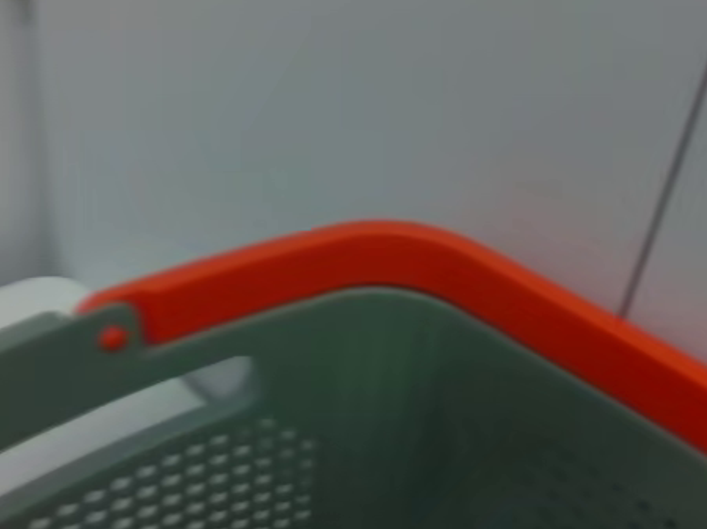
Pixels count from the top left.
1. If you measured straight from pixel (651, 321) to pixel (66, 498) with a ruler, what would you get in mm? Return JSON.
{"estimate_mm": 205}
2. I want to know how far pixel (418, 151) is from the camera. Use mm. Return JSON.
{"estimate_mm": 377}
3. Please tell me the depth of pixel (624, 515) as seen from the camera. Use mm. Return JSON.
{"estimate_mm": 330}
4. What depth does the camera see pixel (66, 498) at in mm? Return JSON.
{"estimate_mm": 315}
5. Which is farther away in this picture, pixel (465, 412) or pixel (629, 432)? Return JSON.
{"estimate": "pixel (465, 412)"}
